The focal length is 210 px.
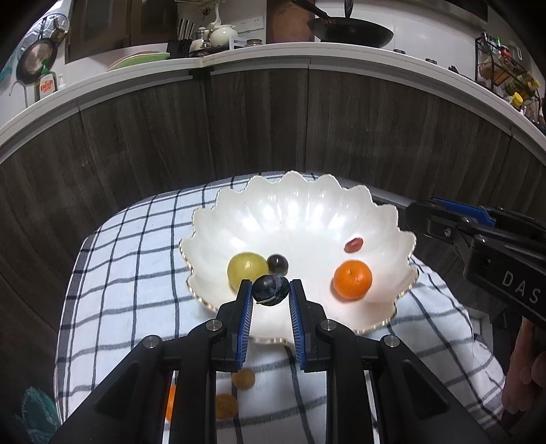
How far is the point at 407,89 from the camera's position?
32.9 cm

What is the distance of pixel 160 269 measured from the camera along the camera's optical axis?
276mm

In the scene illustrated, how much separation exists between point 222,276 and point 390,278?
20.2cm

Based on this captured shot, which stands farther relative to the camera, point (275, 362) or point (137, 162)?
point (137, 162)

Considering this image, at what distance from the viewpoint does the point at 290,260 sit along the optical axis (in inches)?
11.15

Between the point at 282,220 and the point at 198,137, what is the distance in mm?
541

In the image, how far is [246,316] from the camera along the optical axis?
0.09m

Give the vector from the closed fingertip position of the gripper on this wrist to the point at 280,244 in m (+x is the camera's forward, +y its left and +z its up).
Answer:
(0.179, -0.015, 0.017)

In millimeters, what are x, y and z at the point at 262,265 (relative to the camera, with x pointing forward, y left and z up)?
(227, 9, -36)

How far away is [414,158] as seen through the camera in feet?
1.40

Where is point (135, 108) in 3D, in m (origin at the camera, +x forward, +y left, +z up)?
(0.413, 0.369, 0.341)

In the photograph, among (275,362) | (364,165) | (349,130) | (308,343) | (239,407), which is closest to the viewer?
(308,343)

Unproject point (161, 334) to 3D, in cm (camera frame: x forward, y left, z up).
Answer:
(20.1, 12.8, -12.0)

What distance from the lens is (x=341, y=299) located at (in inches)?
8.99

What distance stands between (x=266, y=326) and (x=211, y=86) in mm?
726

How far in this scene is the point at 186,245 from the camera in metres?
0.22

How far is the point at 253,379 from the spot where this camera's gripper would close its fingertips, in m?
0.11

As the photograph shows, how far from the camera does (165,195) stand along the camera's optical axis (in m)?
0.43

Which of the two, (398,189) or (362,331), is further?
(398,189)

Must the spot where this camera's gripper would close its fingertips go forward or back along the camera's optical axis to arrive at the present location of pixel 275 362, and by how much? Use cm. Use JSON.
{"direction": "forward", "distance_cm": 5.3}

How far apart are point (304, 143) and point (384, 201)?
0.29m

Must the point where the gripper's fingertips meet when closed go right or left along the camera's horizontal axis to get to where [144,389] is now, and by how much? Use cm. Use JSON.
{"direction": "left", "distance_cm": 3.6}

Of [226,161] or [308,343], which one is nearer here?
[308,343]

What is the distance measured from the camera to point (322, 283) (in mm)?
250

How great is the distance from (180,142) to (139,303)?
0.56 metres

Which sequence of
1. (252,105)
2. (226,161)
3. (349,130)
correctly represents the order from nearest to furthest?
(349,130), (252,105), (226,161)

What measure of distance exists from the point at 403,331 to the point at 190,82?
0.82 metres
